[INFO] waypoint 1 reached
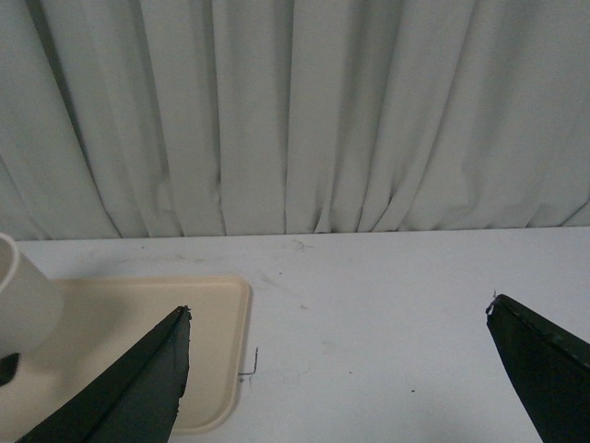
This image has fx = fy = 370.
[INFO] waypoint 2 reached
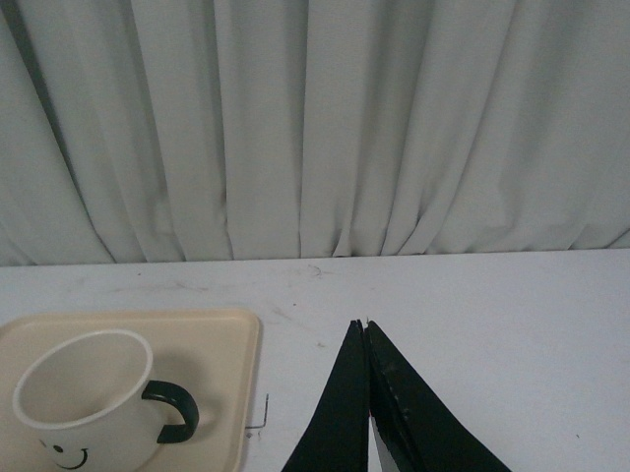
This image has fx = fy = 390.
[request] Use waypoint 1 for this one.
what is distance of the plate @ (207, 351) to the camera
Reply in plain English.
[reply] The distance between the camera and the plate @ (207, 351) comes out to 16 inches.
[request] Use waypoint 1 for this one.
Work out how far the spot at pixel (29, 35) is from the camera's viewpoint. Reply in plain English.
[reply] The spot at pixel (29, 35) lies at roughly 17 inches from the camera.
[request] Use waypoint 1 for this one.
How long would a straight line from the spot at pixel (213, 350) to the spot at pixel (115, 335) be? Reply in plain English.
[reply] The spot at pixel (213, 350) and the spot at pixel (115, 335) are 5 inches apart.
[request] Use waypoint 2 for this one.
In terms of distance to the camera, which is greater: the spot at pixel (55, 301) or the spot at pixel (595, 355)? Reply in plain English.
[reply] Seen from the camera, of the spot at pixel (55, 301) and the spot at pixel (595, 355) the further one is the spot at pixel (55, 301).
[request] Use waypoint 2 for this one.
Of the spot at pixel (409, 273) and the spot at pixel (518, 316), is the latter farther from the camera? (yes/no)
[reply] No.
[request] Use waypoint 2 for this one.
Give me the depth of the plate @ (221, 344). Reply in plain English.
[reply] Seen from the camera, the plate @ (221, 344) lies at a depth of 17 inches.
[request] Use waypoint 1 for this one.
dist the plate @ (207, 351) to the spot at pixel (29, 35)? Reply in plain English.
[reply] From the plate @ (207, 351) to the spot at pixel (29, 35) it is 16 inches.
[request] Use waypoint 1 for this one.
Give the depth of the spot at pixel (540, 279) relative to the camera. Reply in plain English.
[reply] The camera depth at the spot at pixel (540, 279) is 20 inches.
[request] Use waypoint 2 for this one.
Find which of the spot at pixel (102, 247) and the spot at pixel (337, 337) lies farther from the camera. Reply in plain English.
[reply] Comparing the spot at pixel (102, 247) with the spot at pixel (337, 337), the object at greater depth is the spot at pixel (102, 247).
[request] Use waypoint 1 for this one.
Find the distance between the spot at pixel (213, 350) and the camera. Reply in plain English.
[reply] The depth of the spot at pixel (213, 350) is 16 inches.
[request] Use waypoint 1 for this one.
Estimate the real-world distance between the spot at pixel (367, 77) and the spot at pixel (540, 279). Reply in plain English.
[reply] From the spot at pixel (367, 77) to the spot at pixel (540, 279) it is 15 inches.
